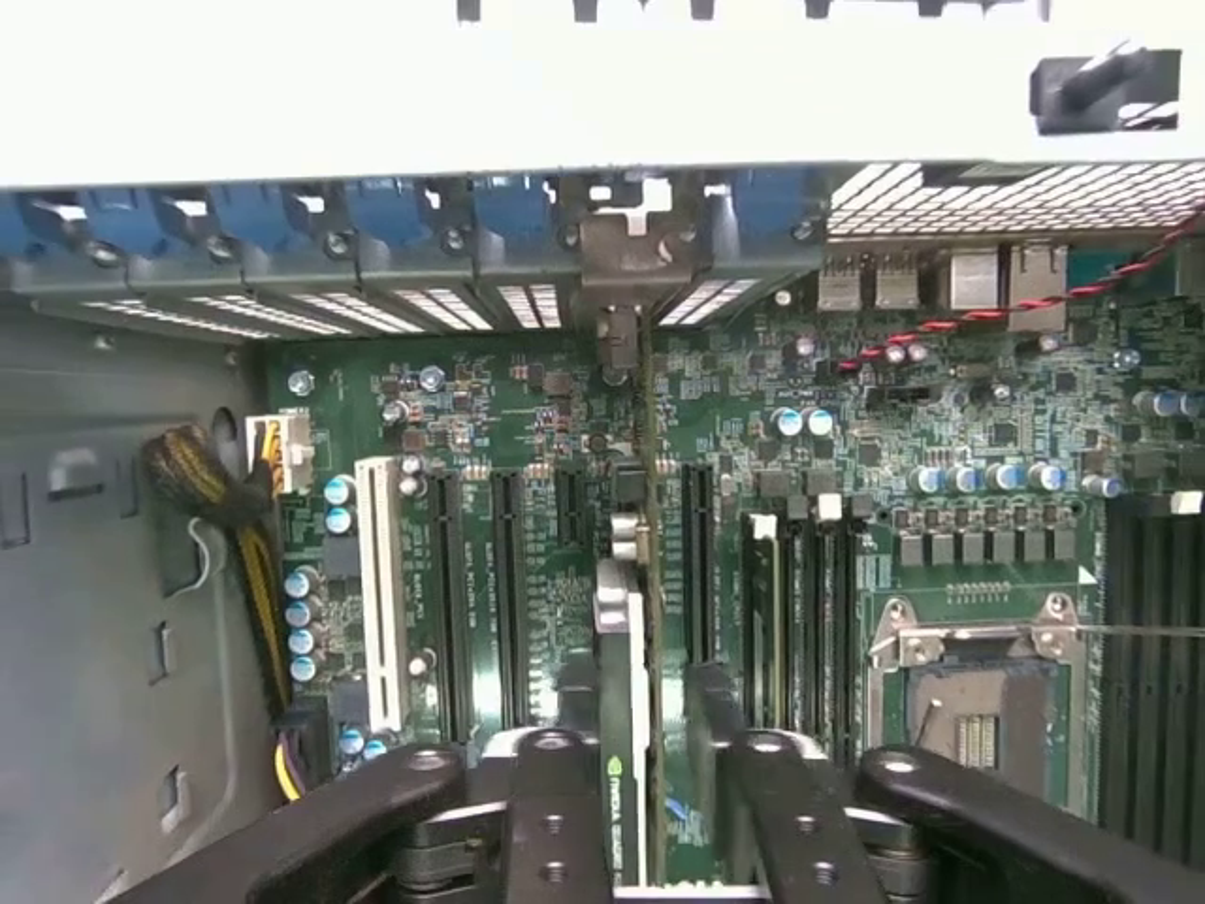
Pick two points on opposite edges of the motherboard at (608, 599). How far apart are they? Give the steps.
Real span ≈ 27.3 cm
Edges: (290, 635), (1106, 543)
Apparent span = √((1106 - 290)² + (635 - 543)²) = 821 px
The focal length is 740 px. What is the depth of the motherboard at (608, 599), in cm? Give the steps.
Distance from the camera = focal length × real span / apparent span = 740 × 27.3 / 821 = 24.6 cm
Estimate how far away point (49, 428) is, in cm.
14.8
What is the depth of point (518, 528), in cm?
24.1
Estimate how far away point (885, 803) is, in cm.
9.5
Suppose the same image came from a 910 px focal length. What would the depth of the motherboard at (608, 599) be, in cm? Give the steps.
Distance from the camera = focal length × real span / apparent span = 910 × 27.3 / 821 = 30.3 cm
